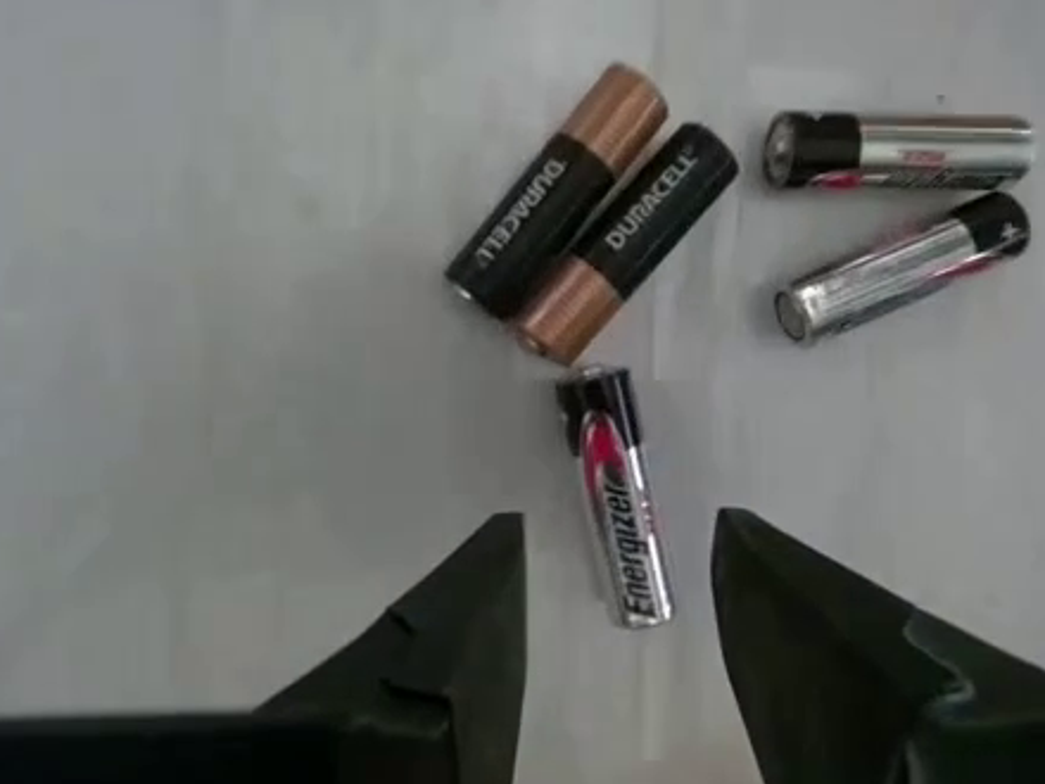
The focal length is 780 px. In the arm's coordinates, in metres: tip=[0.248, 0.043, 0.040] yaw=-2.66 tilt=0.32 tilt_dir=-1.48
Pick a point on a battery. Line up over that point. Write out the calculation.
Battery: at (594, 395)
Spot straight below the gripper: (580, 512)
Offset right in the image ~ 0.002 m
Offset up in the image ~ 0.023 m
Image right, in the arm's axes = (cos(yaw), sin(yaw)) = (cos(-2.66), sin(-2.66)) = (-0.886, -0.463)
Image up, in the arm's axes = (-sin(yaw), cos(yaw)) = (0.463, -0.886)
Move = offset right * image right + offset up * image up = 0.002 * (-0.886, -0.463) + 0.023 * (0.463, -0.886) = (0.009, -0.021) m
Goal = tip + move = (0.248, 0.043) + (0.009, -0.021) = (0.257, 0.022) m
Distance to move = sqrt(0.009**2 + (-0.021)**2) = 0.023 m
Lined up to begin with (within 0.02 m)? 0.023 >= 0.02, so no
